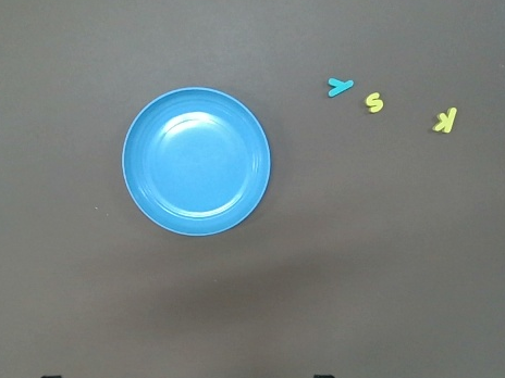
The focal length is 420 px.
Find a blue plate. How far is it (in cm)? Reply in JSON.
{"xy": [195, 158], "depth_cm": 57.8}
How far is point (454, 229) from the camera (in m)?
0.604
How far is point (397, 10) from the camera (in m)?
0.539
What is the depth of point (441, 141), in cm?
57.6
